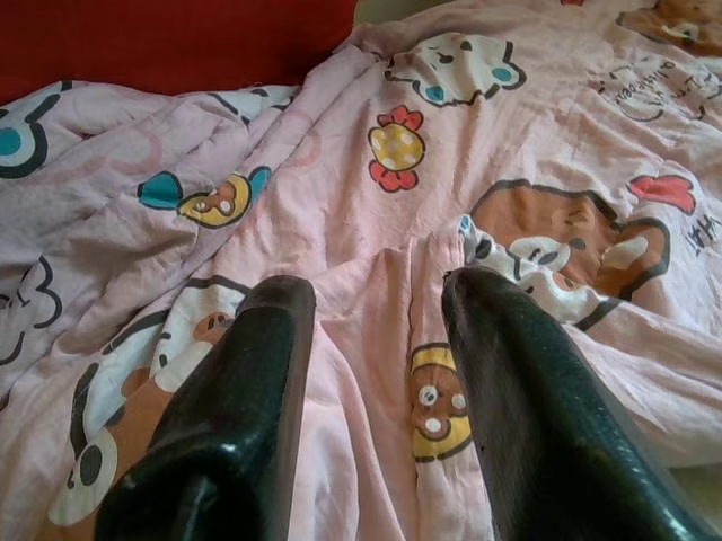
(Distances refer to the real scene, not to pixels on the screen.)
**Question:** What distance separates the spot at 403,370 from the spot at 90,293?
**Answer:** Close to 25.8 centimeters.

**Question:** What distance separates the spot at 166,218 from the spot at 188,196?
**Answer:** Close to 3.0 centimeters.

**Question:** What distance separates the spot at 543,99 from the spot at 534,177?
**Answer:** Close to 15.2 centimeters.

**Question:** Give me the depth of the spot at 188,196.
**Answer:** Close to 39.4 centimeters.

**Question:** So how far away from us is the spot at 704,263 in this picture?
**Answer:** Its depth is about 39.6 centimeters.

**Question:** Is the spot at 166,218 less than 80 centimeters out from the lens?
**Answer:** Yes

